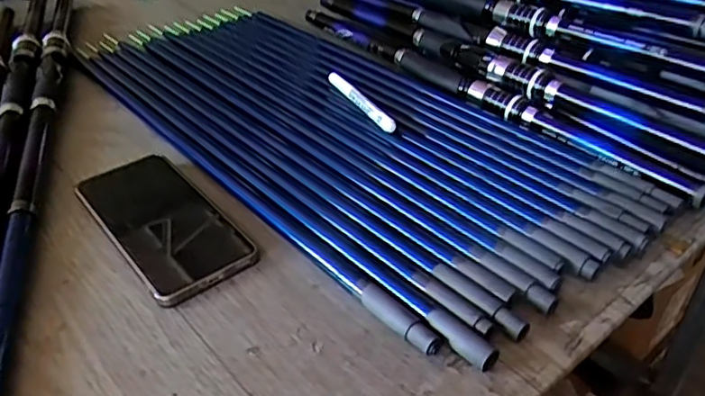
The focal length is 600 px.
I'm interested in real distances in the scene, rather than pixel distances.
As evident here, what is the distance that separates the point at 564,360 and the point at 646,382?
2.851ft

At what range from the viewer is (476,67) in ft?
1.983

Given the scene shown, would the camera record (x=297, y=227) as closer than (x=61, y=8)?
Yes

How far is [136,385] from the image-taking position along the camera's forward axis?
341mm

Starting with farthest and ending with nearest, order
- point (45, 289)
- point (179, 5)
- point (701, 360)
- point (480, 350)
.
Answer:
point (701, 360)
point (179, 5)
point (45, 289)
point (480, 350)

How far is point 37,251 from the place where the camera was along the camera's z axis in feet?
1.392

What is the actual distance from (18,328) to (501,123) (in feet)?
1.377

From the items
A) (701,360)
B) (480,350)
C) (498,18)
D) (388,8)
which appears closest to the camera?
(480,350)

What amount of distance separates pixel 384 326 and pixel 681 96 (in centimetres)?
33.5

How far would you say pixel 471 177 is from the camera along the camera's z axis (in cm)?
48.7

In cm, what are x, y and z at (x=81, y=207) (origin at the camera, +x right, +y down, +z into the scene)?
(-21.1, 0.7, 46.5)

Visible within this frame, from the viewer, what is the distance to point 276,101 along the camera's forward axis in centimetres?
59.5

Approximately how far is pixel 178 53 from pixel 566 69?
1.423ft

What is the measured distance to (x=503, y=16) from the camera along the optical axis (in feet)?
2.064

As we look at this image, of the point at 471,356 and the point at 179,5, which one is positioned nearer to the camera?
the point at 471,356

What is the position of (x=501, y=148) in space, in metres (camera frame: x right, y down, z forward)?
(0.131, -0.044, 0.525)

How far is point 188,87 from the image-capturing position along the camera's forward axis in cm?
62.5

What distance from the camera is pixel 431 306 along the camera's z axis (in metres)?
0.369

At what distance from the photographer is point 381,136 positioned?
0.530m

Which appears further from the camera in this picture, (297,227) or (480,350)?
(297,227)

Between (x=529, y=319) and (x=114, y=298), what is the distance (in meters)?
0.269

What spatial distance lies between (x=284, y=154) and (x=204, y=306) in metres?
0.169

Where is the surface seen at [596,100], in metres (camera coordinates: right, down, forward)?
(0.214, -0.086, 0.525)
